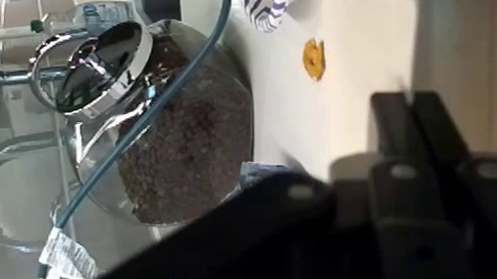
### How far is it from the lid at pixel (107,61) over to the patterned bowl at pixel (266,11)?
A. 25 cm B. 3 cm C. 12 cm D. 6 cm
A

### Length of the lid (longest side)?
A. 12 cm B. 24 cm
A

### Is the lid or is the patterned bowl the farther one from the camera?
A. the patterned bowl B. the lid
B

